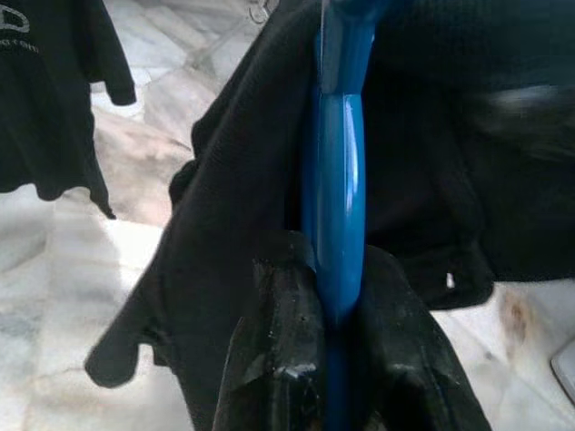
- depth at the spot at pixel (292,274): 7.3 cm
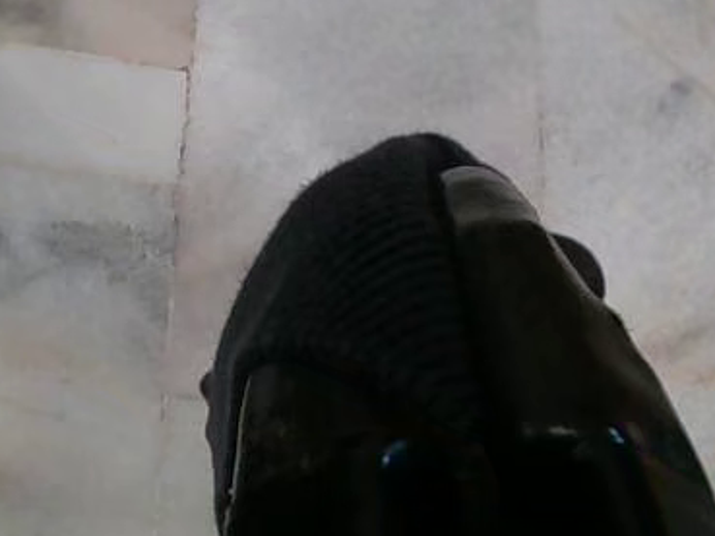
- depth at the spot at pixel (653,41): 71.6 cm
